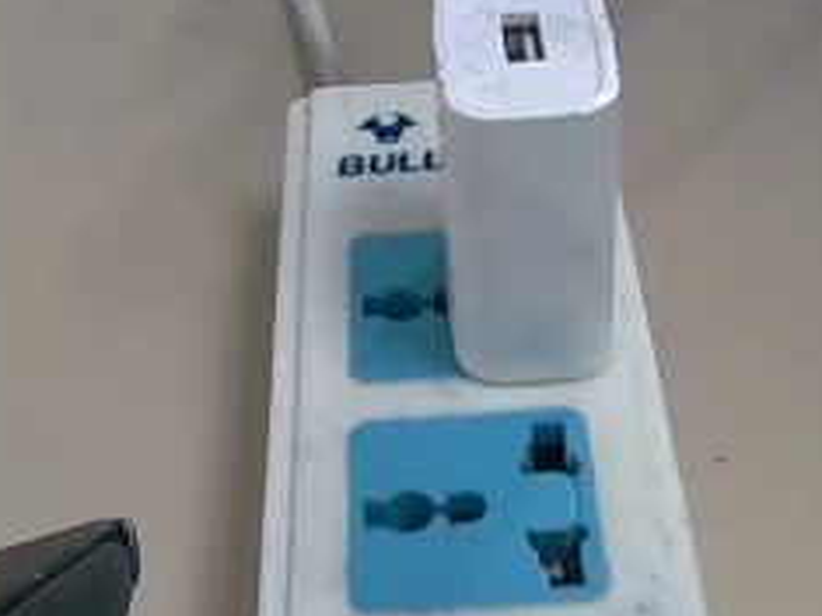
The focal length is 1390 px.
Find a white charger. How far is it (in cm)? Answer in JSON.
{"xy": [526, 166], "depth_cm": 17.2}
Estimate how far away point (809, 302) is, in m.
0.253
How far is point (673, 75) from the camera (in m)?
0.302
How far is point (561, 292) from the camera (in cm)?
18.6
